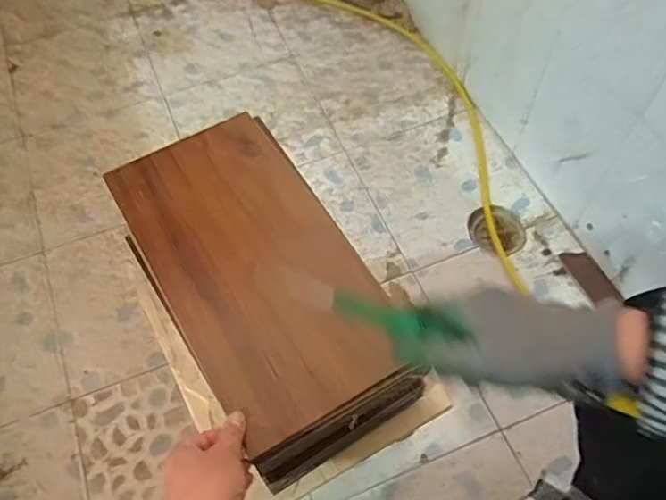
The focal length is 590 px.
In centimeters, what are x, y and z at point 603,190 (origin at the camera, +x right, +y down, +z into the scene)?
(47.2, -10.3, 102.9)

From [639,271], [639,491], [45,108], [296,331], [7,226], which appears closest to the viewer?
[296,331]

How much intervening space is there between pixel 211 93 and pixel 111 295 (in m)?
0.544

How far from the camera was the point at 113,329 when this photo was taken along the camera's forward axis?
3.394ft

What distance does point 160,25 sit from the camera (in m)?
1.508

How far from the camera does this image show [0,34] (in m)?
1.497

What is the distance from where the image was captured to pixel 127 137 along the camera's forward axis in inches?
50.97

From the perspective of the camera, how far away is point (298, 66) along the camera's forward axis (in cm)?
140.3

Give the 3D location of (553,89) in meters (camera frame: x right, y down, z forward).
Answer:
(0.393, -0.286, 1.055)

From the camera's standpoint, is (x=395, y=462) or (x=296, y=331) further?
(x=395, y=462)

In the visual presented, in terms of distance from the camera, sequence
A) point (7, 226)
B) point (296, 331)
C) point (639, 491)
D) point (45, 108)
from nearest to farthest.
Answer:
point (296, 331)
point (639, 491)
point (7, 226)
point (45, 108)

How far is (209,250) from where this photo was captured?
2.109ft

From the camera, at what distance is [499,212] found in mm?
1169

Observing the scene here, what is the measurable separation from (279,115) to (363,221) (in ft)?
1.136

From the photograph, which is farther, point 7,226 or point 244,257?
point 7,226

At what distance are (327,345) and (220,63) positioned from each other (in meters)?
1.037

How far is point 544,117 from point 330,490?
761mm

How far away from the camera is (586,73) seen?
967 millimetres

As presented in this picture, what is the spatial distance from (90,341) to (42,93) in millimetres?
671

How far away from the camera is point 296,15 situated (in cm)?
152.6

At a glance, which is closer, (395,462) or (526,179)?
(395,462)

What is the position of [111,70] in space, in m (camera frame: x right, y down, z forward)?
(-0.530, -0.427, 1.409)

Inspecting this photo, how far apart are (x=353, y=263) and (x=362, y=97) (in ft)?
2.627
